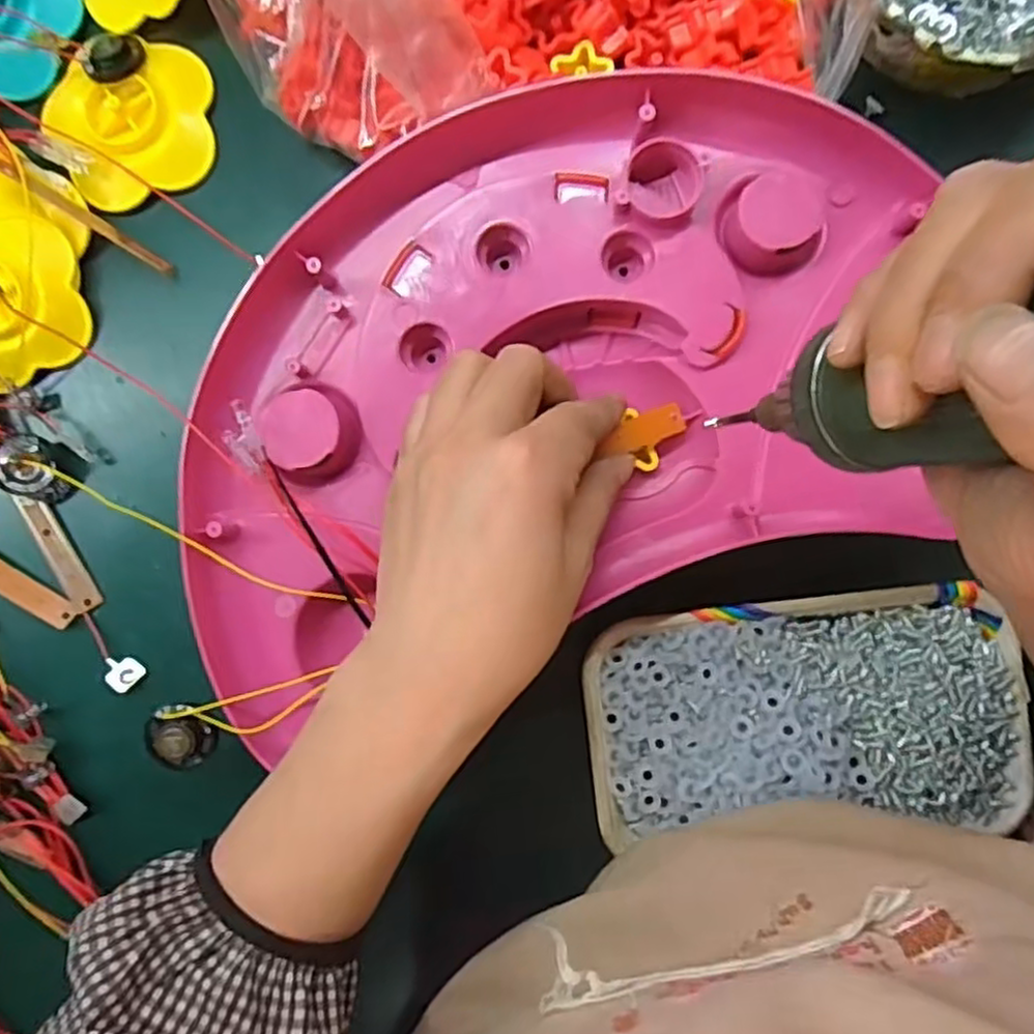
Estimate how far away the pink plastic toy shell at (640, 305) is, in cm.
30.0
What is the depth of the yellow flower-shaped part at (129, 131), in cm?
33.6
